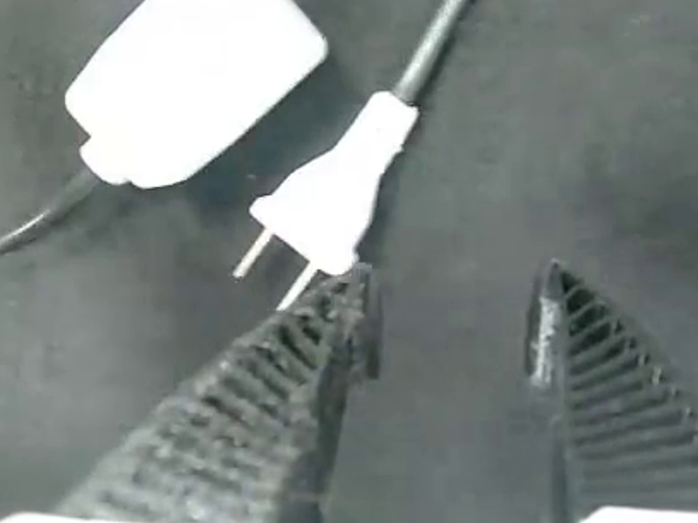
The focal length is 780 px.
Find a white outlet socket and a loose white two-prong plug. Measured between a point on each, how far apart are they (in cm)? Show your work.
White outlet socket: at (192, 62), depth: about 15.7 cm
Loose white two-prong plug: at (326, 192), depth: about 16.6 cm
Offset across the image: about 3.7 cm
Depth offset = 16.6 - 15.7 = 0.9 cm
Straight-line distance = sqrt(offset across the image^2 + depth offset^2) = sqrt(3.7^2 + 0.9^2) = 3.8 cm
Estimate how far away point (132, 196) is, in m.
0.185
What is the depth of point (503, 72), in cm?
16.6
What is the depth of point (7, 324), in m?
0.196
